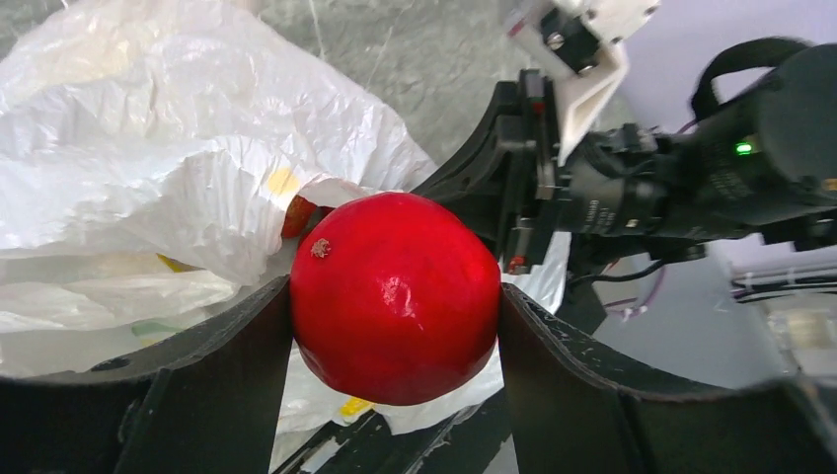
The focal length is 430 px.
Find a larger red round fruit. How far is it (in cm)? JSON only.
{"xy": [395, 297], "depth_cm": 11.9}
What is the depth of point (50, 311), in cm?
17.1
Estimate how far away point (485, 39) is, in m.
0.511
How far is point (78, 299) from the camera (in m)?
0.175
